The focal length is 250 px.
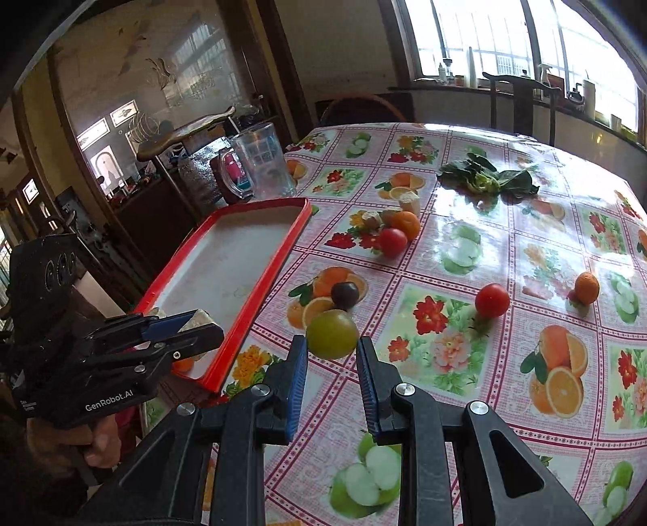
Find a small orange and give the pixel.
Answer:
[182, 364]

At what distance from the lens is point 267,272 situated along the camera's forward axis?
0.881 feet

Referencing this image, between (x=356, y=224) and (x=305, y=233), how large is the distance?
0.07m

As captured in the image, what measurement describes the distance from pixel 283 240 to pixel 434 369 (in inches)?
8.67

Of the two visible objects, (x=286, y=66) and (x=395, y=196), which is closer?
(x=395, y=196)

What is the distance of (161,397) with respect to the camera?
210 mm

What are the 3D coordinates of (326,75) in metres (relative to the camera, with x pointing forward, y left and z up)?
(1.392, 0.029, 1.497)

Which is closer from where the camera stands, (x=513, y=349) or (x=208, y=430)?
(x=208, y=430)

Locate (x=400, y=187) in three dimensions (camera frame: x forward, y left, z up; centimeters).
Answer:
(38.2, -11.7, 15.1)

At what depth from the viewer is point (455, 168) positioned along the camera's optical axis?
36.1 centimetres

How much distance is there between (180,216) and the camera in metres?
1.11

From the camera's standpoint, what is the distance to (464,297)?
0.22 meters

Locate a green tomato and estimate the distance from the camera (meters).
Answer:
(333, 334), 0.119 meters

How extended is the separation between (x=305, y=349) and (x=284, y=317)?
150 mm

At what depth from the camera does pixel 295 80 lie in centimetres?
136.4

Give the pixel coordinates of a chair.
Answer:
[522,101]

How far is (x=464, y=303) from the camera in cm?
21.4

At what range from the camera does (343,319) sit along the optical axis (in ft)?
0.41

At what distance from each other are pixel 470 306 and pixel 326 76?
193.8 centimetres

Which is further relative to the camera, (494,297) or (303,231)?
(303,231)

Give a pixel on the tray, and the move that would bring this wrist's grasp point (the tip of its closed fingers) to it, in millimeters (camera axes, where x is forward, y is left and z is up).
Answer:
[263,279], offset (133, 73, 35)
